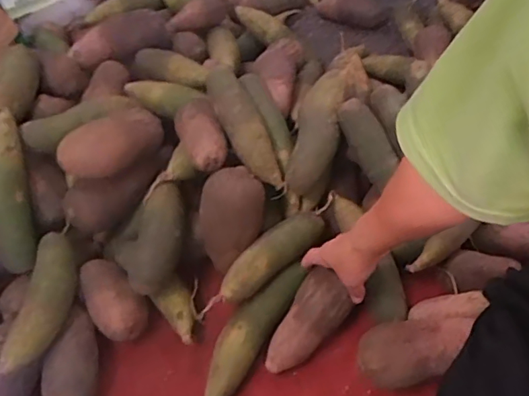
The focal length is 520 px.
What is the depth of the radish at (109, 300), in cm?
70.7
